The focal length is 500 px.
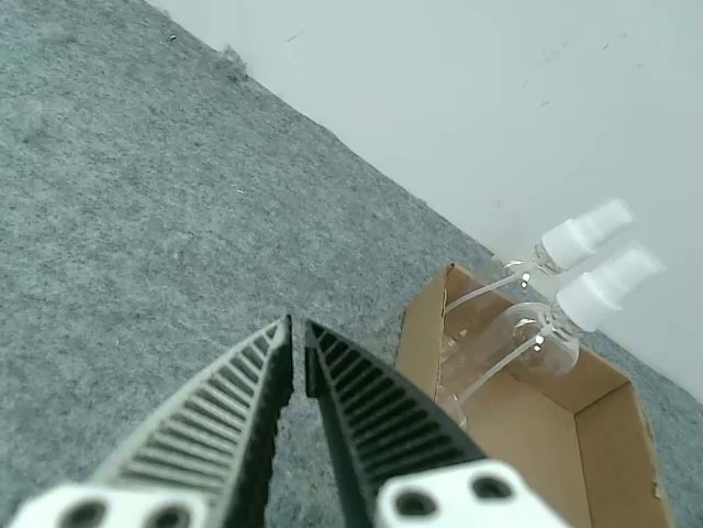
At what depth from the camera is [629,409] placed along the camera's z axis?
328 mm

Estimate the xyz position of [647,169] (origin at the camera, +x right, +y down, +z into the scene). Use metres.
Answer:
(0.248, -0.075, 0.411)

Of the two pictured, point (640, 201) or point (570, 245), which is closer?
point (570, 245)

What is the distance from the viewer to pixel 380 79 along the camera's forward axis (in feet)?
1.358

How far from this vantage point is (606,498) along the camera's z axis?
11.85 inches

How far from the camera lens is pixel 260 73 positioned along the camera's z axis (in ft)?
1.401

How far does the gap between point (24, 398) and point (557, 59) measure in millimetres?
397

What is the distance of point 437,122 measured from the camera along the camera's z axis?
42.4cm

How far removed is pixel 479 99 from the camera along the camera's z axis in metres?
0.407

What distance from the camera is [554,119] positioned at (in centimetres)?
40.5

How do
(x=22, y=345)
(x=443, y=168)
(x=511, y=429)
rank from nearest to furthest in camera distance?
(x=22, y=345)
(x=511, y=429)
(x=443, y=168)

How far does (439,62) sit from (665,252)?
0.263 meters

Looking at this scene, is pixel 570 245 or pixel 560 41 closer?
pixel 570 245

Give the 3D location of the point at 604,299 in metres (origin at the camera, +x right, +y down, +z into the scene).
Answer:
(0.116, 0.017, 0.225)

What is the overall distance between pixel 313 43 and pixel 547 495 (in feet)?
1.192

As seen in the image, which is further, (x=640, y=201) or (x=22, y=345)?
(x=640, y=201)

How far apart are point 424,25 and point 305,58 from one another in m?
0.098

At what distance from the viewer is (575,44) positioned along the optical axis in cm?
37.3

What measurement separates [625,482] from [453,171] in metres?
0.267

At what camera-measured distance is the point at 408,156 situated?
445 mm

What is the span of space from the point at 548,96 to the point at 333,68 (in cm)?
17.3

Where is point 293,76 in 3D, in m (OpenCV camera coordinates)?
(-0.043, -0.157, 0.425)

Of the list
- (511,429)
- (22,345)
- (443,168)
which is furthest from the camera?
(443,168)
